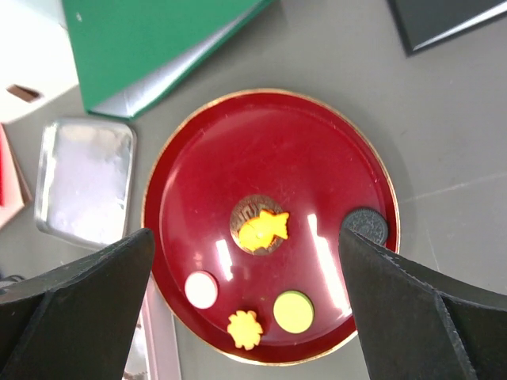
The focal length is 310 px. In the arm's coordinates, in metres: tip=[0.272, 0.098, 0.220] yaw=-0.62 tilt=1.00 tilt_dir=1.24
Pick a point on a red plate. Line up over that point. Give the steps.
Red plate: pixel (318, 158)
Where the gripper would land: (323, 223)
Gap right in the image ≈ -0.005 m
Gap up in the image ≈ 0.070 m
Image right, in the arm's axes = (cos(yaw), sin(yaw)) = (cos(-0.62), sin(-0.62)) = (0.814, -0.581)
Image up, in the arm's axes = (-sin(yaw), cos(yaw)) = (0.581, 0.814)
Move = gap right * image right + gap up * image up = -0.005 * (0.814, -0.581) + 0.070 * (0.581, 0.814) = (0.037, 0.060) m
Target = tip + move = (0.272, 0.098) + (0.037, 0.060) = (0.309, 0.158) m
Distance to move = sqrt(0.037^2 + 0.060^2) = 0.070 m
Lined up before moving (within 0.02 m)? 0.070 >= 0.02, so no
